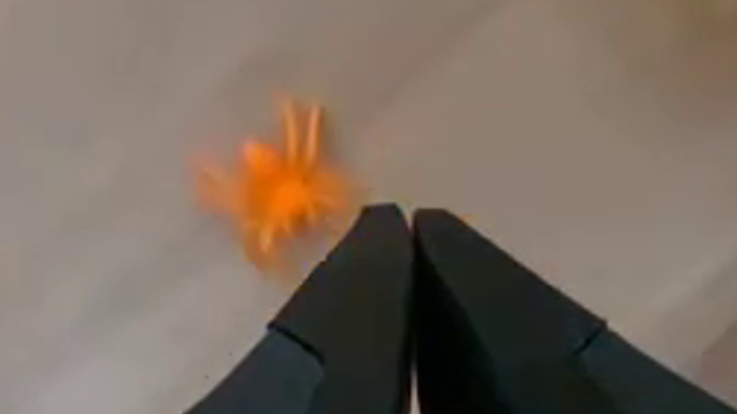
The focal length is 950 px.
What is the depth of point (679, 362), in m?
0.177
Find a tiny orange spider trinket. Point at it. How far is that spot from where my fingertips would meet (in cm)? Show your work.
Where the fingertips would meet: at (420, 259), depth ≈ 11.0 cm
Tiny orange spider trinket: at (283, 192), depth ≈ 17.3 cm
Ahead = object depth − fingertip depth = 17.3 − 11.0 = 6.3 cm
Right of the fingertips ≈ -1.9 cm
Down from the fingertips ≈ -0.1 cm
Total distance = √(ahead² + right² + down²) = √(6.3² + (-1.9)² + (-0.1)²) = 6.6 cm
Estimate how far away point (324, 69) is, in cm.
17.3
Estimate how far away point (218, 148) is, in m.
0.174
